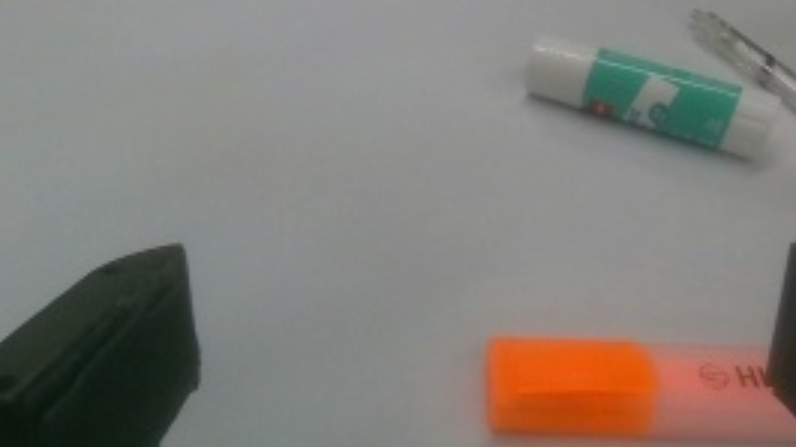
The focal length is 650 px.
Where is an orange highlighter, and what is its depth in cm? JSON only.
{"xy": [575, 388], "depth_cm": 16.2}
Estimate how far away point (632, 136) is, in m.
0.265
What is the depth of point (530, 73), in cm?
27.4
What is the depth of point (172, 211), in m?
0.224
